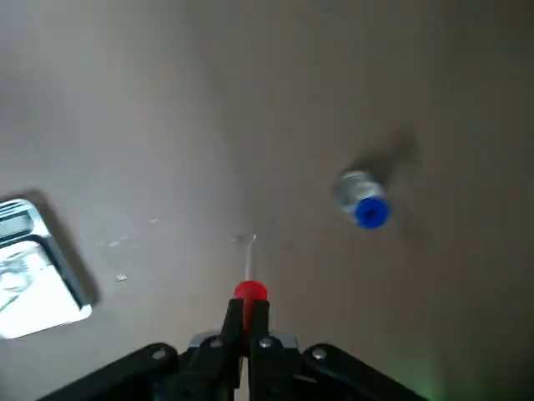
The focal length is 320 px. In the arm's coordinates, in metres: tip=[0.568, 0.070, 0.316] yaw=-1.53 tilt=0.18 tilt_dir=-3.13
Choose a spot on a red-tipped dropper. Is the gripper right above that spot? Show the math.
Red-tipped dropper: pixel (249, 289)
Going straight down, the gripper lands at: (263, 175)
Offset right in the picture ~ -0.001 m
Offset up in the picture ~ 0.008 m, after correcting for the viewing angle (in raw pixels, the point is below the landing spot)
Picture right, in the arm's axes = (cos(yaw), sin(yaw)) = (cos(-1.53), sin(-1.53)) = (0.041, -0.999)
Picture up, in the arm's axes = (-sin(yaw), cos(yaw)) = (0.999, 0.041)
Move = offset right * picture right + offset up * picture up = -0.001 * (0.041, -0.999) + 0.008 * (0.999, 0.041) = (0.008, 0.001) m
Target = tip + move = (0.568, 0.070) + (0.008, 0.001) = (0.576, 0.071) m
Length of the move = sqrt(0.008**2 + 0.001**2) = 0.008 m
Lined up (within 0.02 m)? 0.008 < 0.02, so yes
